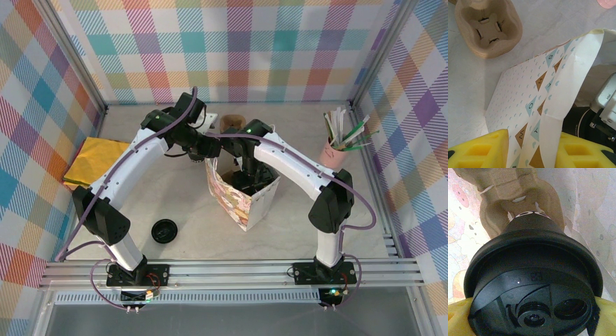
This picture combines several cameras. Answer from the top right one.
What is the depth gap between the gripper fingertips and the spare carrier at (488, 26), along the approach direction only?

23.2 centimetres

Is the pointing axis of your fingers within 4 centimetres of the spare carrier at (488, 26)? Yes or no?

no

